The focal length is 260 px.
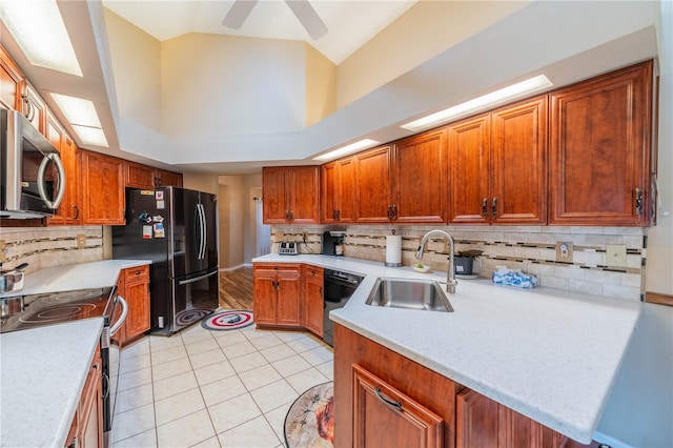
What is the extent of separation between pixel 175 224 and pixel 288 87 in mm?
2198

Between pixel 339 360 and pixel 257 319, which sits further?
pixel 257 319

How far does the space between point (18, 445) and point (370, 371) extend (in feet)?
3.18

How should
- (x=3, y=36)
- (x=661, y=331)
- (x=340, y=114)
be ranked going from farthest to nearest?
(x=340, y=114)
(x=661, y=331)
(x=3, y=36)

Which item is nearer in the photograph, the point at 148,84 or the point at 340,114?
the point at 340,114

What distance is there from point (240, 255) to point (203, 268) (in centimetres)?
388

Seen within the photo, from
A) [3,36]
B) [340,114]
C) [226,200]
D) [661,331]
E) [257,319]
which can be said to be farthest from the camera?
[226,200]

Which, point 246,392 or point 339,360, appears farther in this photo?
point 246,392

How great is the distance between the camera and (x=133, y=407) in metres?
1.89

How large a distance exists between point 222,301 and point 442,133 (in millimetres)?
4090

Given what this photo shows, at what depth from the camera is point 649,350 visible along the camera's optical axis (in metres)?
1.43

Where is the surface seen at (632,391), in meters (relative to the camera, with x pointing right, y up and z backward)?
(1.65, -0.94, -1.48)

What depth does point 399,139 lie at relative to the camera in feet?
7.82

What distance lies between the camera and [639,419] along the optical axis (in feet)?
4.79

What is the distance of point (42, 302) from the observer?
1506 mm

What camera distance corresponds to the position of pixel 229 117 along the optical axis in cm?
348

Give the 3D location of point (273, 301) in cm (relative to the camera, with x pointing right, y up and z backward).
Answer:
(-75, -92, -315)

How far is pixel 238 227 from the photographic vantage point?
715 cm

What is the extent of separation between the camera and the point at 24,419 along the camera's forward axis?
63cm

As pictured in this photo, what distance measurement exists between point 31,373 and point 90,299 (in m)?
0.96

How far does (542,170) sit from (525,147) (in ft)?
0.57

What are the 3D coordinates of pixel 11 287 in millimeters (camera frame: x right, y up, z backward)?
(-2079, -406, -1688)

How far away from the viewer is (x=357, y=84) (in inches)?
139
